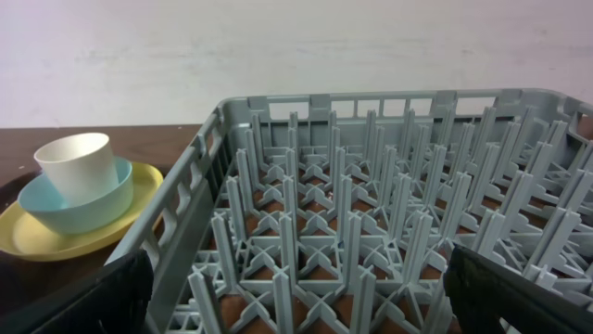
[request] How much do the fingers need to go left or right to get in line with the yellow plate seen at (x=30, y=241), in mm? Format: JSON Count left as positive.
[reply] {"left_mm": 300}
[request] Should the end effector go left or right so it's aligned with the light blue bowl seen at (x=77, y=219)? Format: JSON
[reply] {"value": "left"}
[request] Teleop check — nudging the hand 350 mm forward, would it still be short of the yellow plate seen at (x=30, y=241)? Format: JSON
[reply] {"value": false}
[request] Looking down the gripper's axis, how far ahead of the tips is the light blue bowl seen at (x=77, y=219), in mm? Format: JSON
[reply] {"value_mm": 204}
